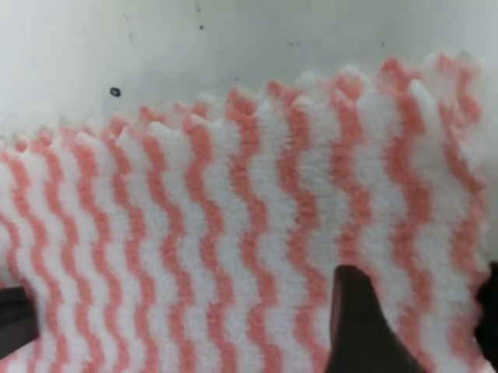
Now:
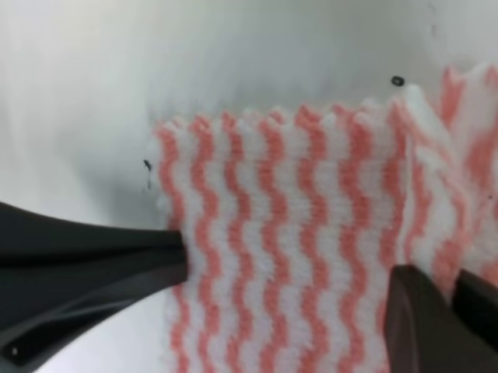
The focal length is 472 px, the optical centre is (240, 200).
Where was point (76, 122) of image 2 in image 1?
out of view
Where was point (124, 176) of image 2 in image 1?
out of view
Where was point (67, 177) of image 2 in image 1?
out of view
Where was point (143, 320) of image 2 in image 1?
out of view
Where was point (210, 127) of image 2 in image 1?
out of view
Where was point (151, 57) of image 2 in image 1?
out of view
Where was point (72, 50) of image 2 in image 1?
out of view
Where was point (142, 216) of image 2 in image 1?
out of view
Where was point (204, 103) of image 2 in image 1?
out of view
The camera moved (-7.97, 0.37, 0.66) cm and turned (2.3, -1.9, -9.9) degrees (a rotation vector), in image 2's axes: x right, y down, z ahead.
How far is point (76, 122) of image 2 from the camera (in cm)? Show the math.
Match in image 1: out of view, so can't triangulate
Estimated depth ≈ 20.5 cm
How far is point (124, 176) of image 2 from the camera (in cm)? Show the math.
Match in image 1: out of view, so can't triangulate
Estimated depth ≈ 19.8 cm
